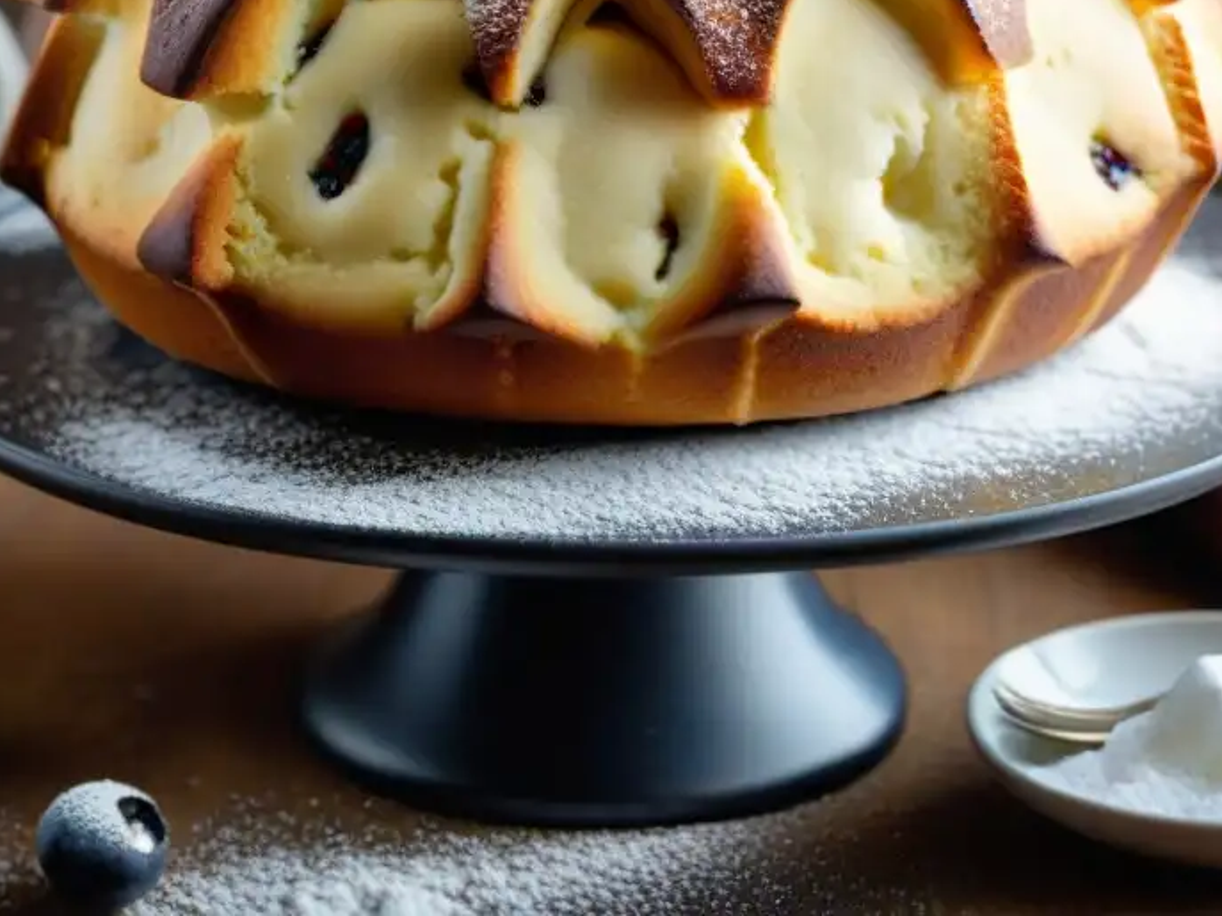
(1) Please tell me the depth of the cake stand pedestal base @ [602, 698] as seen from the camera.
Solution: 81.2 cm
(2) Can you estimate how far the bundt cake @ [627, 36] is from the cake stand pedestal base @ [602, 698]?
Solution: 13.7 cm
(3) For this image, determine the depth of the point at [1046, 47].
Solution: 80.7 cm
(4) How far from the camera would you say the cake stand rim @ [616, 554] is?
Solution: 71.6 cm
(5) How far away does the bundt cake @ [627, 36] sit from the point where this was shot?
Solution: 77.3 cm
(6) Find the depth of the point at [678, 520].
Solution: 73.7 cm
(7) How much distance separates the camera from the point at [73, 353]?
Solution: 84.6 cm
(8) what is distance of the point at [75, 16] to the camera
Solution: 84.8 cm
